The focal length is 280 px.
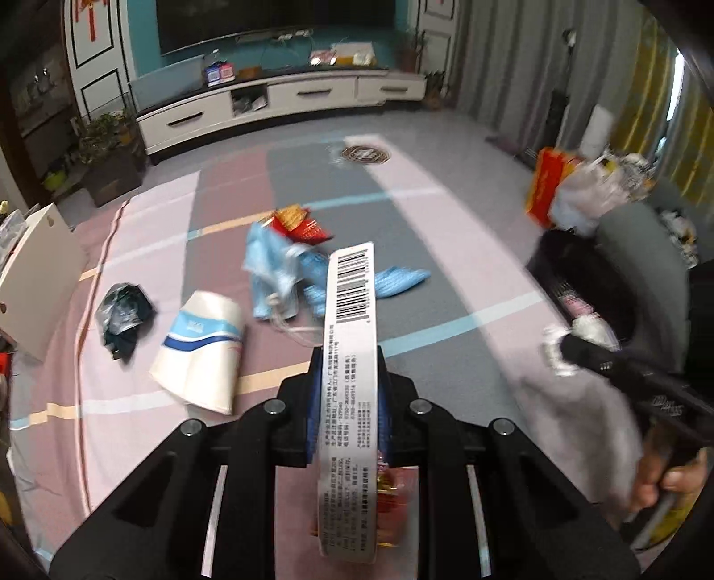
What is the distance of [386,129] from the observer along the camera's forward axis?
1.594 meters

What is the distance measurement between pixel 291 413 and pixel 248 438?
0.061ft

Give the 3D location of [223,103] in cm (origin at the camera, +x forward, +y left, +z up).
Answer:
(127.5, 74.2, 111.6)

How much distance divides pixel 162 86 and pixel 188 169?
0.640 meters

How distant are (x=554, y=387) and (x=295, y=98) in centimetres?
189.7

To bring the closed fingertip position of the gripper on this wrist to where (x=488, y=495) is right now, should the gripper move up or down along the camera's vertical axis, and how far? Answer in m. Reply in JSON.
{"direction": "down", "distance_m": 0.020}

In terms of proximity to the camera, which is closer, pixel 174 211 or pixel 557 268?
pixel 174 211

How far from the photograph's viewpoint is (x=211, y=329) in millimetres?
189

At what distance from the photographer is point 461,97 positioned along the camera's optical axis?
2.000m

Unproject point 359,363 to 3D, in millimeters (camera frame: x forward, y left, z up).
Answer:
(98, -5, -28)

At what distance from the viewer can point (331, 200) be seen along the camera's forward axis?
0.355 meters

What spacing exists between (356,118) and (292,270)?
1.913 meters

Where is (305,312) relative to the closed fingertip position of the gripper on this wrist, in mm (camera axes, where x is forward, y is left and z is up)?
(120, 36, 11)

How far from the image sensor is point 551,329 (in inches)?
6.06

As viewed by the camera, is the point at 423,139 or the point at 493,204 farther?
the point at 423,139

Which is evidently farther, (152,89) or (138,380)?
(152,89)

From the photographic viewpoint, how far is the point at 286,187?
37.6 centimetres

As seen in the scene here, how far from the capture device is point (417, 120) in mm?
1774

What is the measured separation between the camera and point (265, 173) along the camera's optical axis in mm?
400

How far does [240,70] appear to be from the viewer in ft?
4.067

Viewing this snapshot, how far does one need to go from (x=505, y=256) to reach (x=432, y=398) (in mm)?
212

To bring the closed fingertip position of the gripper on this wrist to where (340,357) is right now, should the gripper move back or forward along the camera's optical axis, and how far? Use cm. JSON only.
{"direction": "back", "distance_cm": 2.9}

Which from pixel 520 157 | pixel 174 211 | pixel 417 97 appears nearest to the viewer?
pixel 174 211

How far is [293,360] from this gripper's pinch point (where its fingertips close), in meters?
0.105

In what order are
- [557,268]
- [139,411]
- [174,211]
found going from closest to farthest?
[139,411], [174,211], [557,268]

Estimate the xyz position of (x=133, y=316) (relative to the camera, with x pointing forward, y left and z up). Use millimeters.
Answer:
(205, 204, -29)

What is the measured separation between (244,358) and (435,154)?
156.2cm
